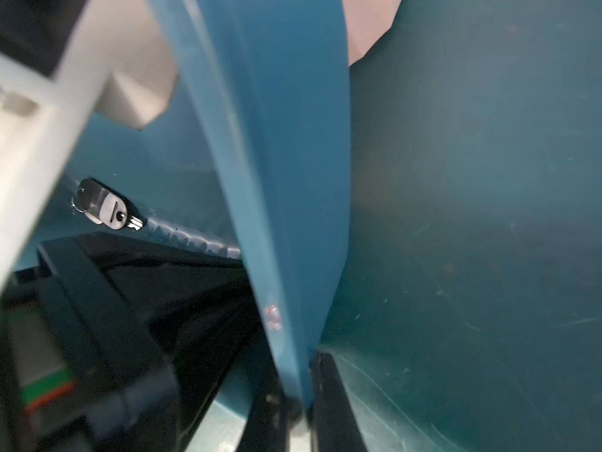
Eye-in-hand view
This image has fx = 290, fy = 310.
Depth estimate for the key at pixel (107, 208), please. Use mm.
approx. 181 mm
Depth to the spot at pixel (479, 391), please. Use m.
approx. 0.122 m
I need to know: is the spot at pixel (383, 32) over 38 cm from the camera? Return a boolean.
false
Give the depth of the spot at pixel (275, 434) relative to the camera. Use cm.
approx. 6.7 cm
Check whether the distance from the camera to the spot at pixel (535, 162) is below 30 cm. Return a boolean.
true
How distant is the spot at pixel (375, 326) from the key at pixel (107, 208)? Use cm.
approx. 17.5 cm
